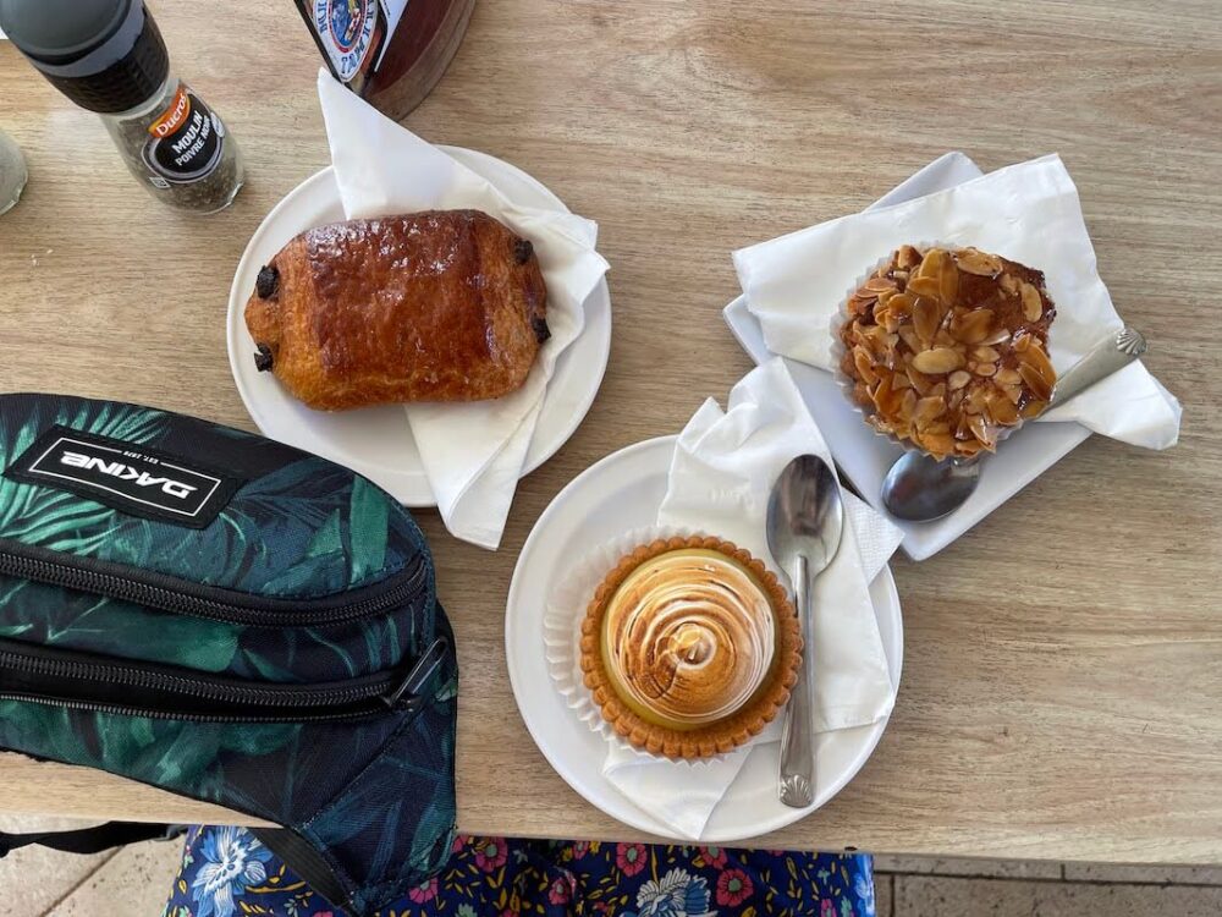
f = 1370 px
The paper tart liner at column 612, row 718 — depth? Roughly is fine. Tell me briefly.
Its depth is about 52 centimetres.
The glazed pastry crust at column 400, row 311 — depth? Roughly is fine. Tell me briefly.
Its depth is about 54 centimetres.
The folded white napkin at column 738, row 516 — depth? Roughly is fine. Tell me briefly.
Its depth is about 55 centimetres.
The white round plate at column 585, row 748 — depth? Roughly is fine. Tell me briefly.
Its depth is about 53 centimetres.
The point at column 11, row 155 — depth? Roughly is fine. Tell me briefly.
Its depth is about 58 centimetres.
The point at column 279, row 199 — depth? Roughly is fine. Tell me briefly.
Its depth is about 59 centimetres.
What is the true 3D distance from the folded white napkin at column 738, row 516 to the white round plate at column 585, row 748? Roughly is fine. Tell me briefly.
11 centimetres or so.
